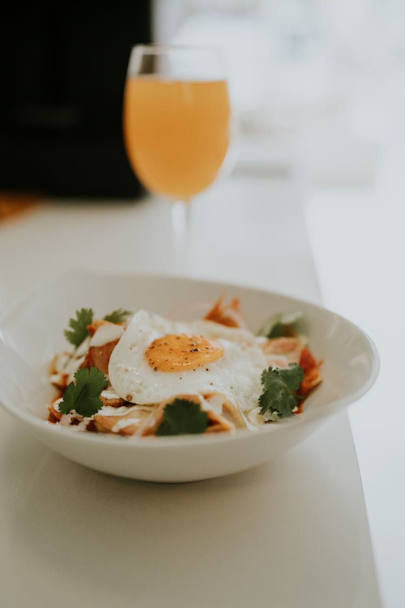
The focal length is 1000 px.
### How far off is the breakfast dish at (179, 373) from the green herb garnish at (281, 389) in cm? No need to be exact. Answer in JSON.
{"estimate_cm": 5}

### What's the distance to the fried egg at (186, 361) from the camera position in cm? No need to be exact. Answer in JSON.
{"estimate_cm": 51}

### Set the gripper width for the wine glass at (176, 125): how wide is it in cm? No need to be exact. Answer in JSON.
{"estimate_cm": 8}

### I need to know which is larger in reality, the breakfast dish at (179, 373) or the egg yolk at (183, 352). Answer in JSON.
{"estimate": "breakfast dish"}

